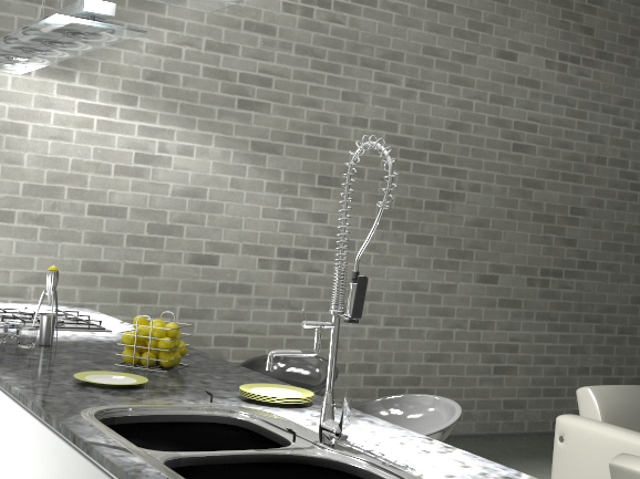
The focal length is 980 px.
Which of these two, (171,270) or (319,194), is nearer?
(171,270)

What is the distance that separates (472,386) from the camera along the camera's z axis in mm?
7667

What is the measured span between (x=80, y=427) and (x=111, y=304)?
12.7 feet

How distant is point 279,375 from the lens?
4292 millimetres

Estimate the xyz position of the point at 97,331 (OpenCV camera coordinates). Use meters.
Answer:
(-0.90, 0.37, 3.99)

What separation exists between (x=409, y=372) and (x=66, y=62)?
11.0 ft

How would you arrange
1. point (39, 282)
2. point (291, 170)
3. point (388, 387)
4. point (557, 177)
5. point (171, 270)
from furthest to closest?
point (557, 177)
point (388, 387)
point (291, 170)
point (171, 270)
point (39, 282)

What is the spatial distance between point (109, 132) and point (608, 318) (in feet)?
15.2

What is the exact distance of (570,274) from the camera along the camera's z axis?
26.8ft

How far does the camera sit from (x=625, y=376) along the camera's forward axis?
337 inches

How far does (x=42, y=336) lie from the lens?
347 centimetres

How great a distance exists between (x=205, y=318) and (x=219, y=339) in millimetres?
180

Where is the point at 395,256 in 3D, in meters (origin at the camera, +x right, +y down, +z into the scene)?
(0.55, 0.12, 7.21)

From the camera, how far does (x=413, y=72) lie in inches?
283

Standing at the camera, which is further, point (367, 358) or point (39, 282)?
point (367, 358)

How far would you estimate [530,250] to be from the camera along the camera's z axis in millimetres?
7910

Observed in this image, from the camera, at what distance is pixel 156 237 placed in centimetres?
621

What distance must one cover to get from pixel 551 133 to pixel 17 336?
18.2 ft

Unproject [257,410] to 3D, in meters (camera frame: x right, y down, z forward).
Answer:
(-0.17, 0.46, 2.68)

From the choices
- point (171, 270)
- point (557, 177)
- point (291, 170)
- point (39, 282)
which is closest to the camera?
point (39, 282)

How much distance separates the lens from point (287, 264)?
22.1 ft

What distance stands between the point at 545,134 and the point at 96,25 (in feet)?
18.3

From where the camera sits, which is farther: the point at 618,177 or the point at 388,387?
the point at 618,177
